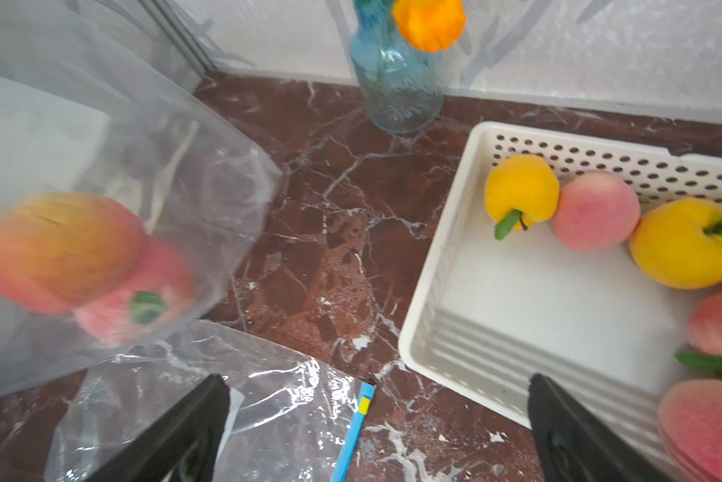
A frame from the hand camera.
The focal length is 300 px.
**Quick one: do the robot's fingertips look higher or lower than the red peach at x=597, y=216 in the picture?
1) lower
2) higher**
1

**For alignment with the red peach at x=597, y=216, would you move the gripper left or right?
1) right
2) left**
1

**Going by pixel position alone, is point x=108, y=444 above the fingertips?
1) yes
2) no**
2

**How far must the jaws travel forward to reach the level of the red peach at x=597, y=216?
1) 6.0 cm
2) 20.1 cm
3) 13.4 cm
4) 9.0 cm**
2

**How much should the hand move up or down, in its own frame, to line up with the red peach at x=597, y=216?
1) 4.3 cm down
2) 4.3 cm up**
1

